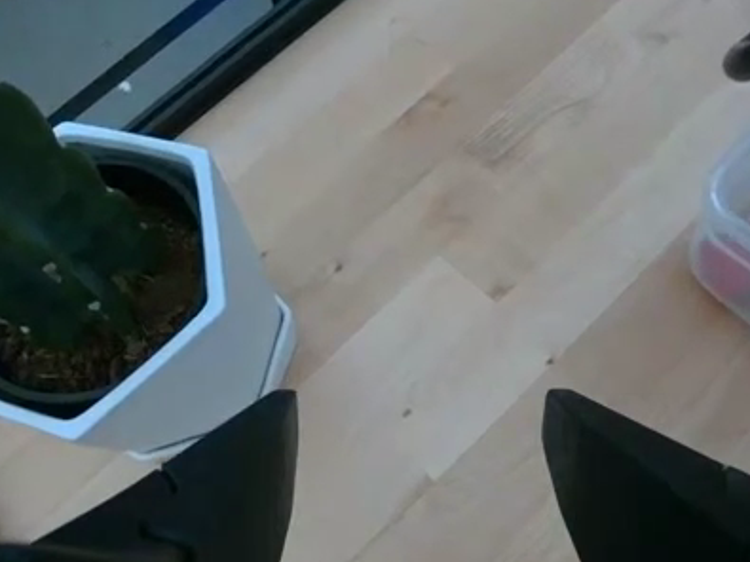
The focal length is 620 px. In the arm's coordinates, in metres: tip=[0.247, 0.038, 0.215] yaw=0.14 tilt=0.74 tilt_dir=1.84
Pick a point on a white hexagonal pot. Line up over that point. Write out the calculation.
White hexagonal pot: at (215, 369)
Spot straight below the gripper: (443, 516)
Gap right in the image ≈ -0.094 m
Gap up in the image ≈ 0.056 m
Image right, in the arm's axes = (cos(yaw), sin(yaw)) = (cos(0.14), sin(0.14)) = (0.990, 0.140)
Image up, in the arm's axes = (-sin(yaw), cos(yaw)) = (-0.140, 0.990)
Move = gap right × image right + gap up × image up = -0.094 × (0.990, 0.140) + 0.056 × (-0.140, 0.990) = (-0.101, 0.042) m
Goal = tip + move = (0.247, 0.038) + (-0.101, 0.042) = (0.146, 0.080) m
Distance to move = √((-0.101)² + 0.042²) = 0.109 m
Already lined up (within 0.02 m)? 0.109 ≥ 0.02, so no
